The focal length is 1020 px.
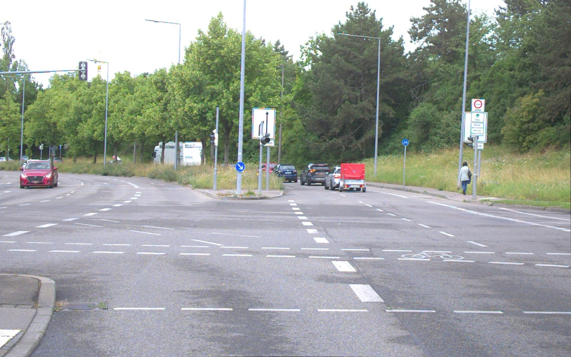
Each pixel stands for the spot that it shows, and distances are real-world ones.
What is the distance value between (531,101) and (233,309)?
6335 centimetres

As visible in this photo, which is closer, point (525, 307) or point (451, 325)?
point (451, 325)

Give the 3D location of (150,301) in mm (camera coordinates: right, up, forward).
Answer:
(-1404, -1334, 10785)

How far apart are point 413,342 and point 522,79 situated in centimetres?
7311

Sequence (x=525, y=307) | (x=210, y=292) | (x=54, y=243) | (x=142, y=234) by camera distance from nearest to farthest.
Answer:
(x=525, y=307)
(x=210, y=292)
(x=54, y=243)
(x=142, y=234)

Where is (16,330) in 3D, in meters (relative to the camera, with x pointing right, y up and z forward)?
(-2.31, -1.34, 8.79)

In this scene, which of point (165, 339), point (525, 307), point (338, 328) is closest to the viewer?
point (165, 339)

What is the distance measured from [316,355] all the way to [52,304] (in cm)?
341

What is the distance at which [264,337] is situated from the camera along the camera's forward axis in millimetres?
8812

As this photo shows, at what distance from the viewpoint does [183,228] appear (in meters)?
23.4

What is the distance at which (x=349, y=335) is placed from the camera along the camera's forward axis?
8926 mm

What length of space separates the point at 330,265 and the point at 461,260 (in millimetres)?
2398

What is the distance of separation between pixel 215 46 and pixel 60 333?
5445 centimetres

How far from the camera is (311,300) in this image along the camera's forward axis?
1107 centimetres

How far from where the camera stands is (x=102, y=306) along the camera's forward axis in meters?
10.4

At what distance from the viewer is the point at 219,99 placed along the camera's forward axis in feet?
202

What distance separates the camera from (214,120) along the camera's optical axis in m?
61.4

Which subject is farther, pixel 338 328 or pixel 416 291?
pixel 416 291

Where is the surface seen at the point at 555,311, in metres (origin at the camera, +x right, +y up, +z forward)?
(2.80, -1.40, 10.53)

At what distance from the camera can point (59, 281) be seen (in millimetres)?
12375

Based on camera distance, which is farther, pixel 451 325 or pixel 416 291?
pixel 416 291

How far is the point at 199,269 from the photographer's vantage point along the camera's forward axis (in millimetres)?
14100

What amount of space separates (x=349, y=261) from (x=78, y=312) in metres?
6.23
